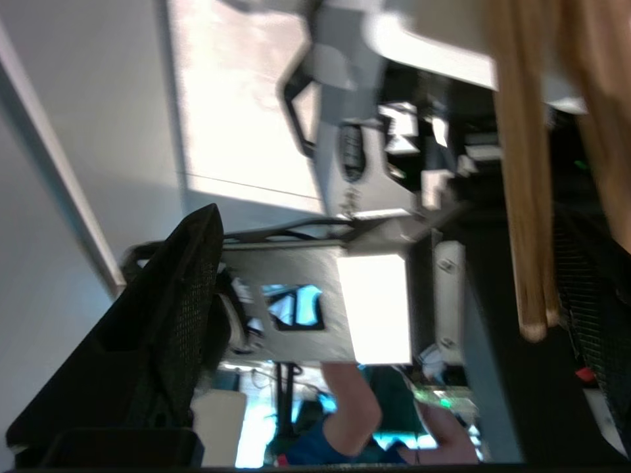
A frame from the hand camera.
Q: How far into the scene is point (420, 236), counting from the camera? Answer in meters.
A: 0.340 meters
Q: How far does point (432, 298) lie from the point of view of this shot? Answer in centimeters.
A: 36.3 centimeters
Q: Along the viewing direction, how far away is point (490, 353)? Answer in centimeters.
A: 24.6 centimeters
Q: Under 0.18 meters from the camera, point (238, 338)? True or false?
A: False
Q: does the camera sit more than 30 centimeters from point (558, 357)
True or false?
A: False
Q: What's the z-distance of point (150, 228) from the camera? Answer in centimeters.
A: 84.4 centimeters
